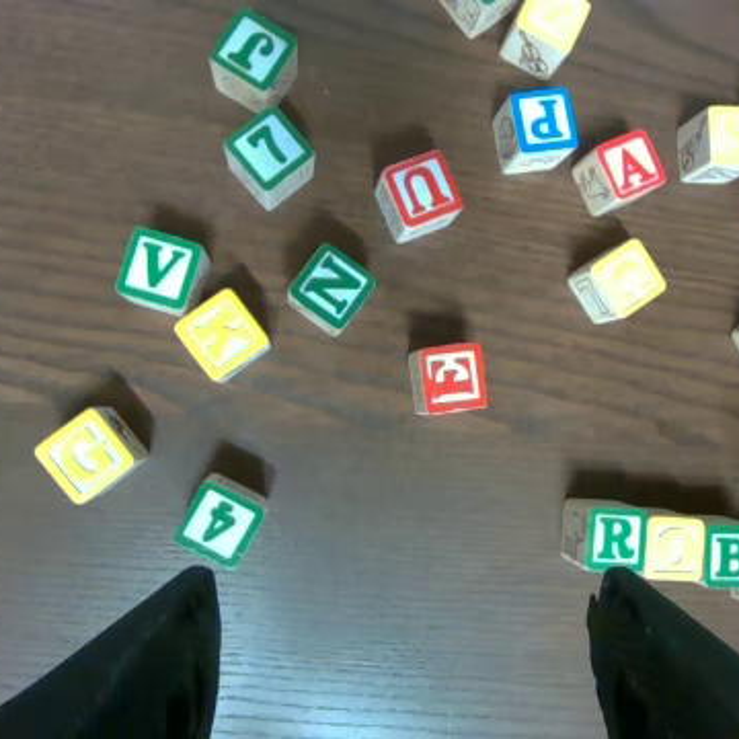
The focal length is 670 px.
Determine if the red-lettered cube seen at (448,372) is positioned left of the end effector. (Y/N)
N.
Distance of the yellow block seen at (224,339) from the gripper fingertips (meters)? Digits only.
0.215
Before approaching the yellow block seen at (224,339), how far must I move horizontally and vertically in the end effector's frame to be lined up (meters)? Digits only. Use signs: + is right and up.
-0.077, -0.044
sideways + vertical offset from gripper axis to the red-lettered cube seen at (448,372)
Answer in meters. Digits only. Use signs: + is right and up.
0.022, -0.063
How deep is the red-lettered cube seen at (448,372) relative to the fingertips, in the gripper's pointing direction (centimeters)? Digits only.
20.3
